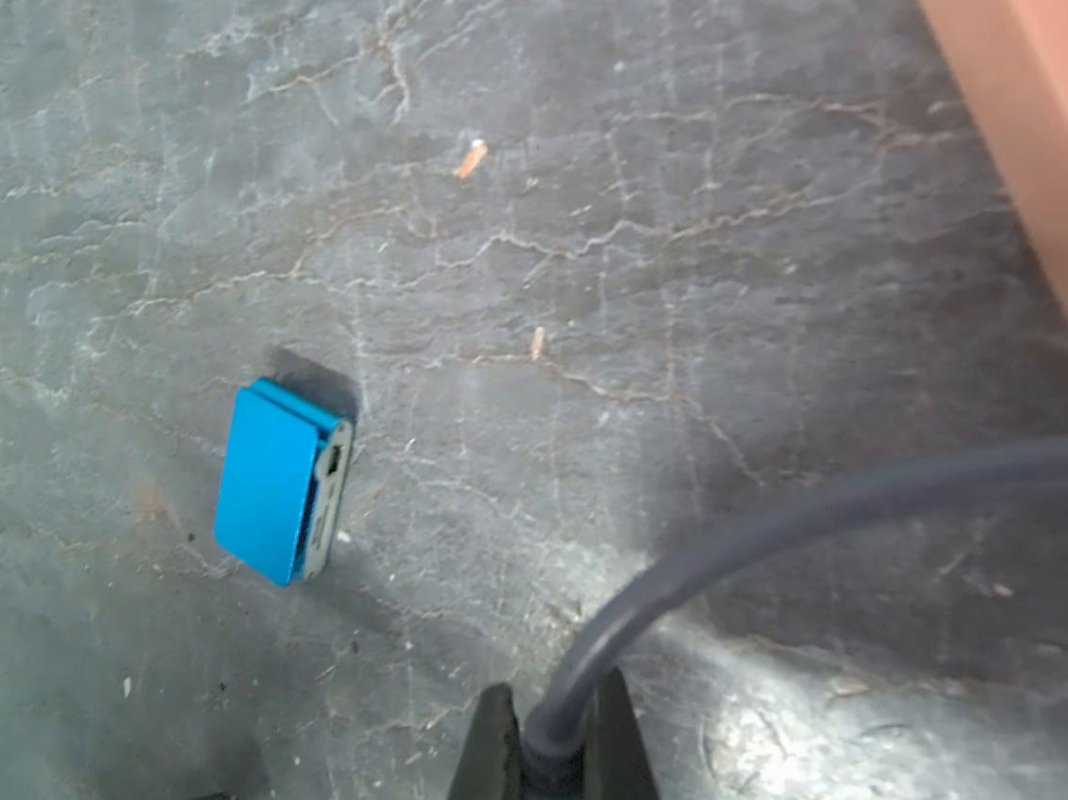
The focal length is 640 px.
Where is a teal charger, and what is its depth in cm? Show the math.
Pixel: (288, 440)
Endpoints: (223, 472), (340, 495)
Apparent size = sqrt((340 - 223)^2 + (495 - 472)^2) = 119 px
Real size ≈ 3.0 cm
Distance = focal length * real size / apparent size = 640 * 3.0 / 119 = 16.1 cm
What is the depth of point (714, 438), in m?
0.121
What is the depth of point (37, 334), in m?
0.213
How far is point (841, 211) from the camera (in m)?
0.109
